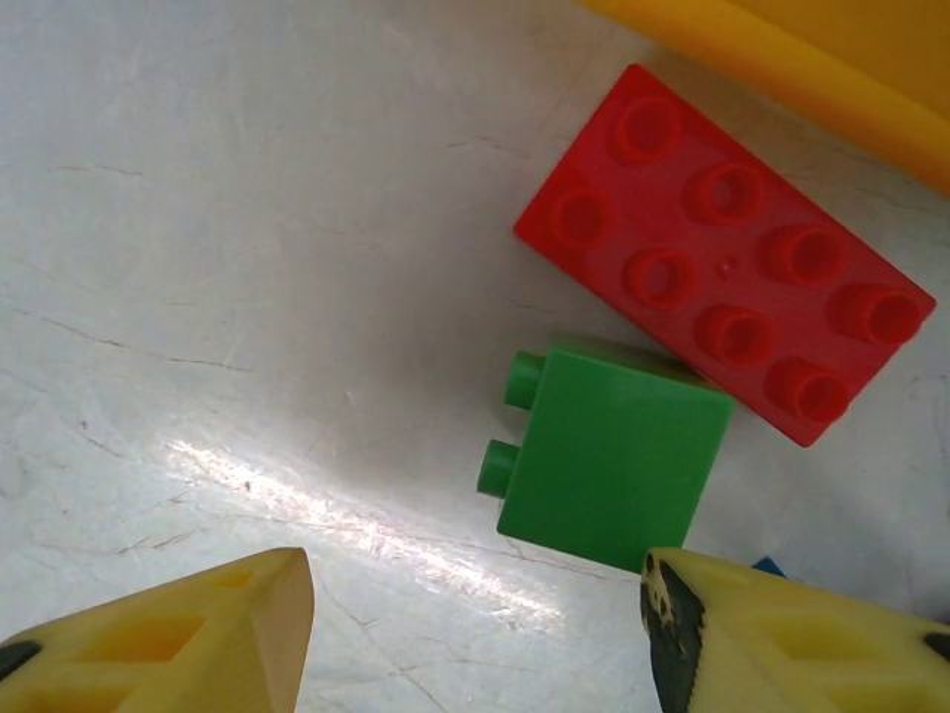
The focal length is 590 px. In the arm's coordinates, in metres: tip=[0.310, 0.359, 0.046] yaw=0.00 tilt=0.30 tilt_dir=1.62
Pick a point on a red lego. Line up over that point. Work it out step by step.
Red lego: at (726, 253)
Where the gripper would land: (478, 500)
Gap right in the image ~ 0.040 m
Gap up in the image ~ 0.051 m
Image right, in the arm's axes = (cos(yaw), sin(yaw)) = (cos(0.00), sin(0.00)) = (1.000, 0.000)
Image up, in the arm's axes = (-sin(yaw), cos(yaw)) = (0.000, 1.000)
Move = gap right * image right + gap up * image up = 0.040 * (1.000, 0.000) + 0.051 * (0.000, 1.000) = (0.040, 0.051) m
New position = tip + move = (0.310, 0.359) + (0.040, 0.051) = (0.350, 0.410) m
Distance to move = sqrt(0.040**2 + 0.051**2) = 0.065 m
Lined up before moving (within 0.02 m)? 0.065 >= 0.02, so no
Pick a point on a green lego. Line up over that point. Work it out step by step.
Green lego: at (616, 453)
Where the gripper would land: (478, 500)
Gap right in the image ~ 0.023 m
Gap up in the image ~ 0.018 m
Image right, in the arm's axes = (cos(yaw), sin(yaw)) = (cos(0.00), sin(0.00)) = (1.000, 0.000)
Image up, in the arm's axes = (-sin(yaw), cos(yaw)) = (0.000, 1.000)
Move = gap right * image right + gap up * image up = 0.023 * (1.000, 0.000) + 0.018 * (0.000, 1.000) = (0.023, 0.018) m
New position = tip + move = (0.310, 0.359) + (0.023, 0.018) = (0.333, 0.377) m
Distance to move = sqrt(0.023**2 + 0.018**2) = 0.029 m
Lined up before moving (within 0.02 m)? 0.029 >= 0.02, so no
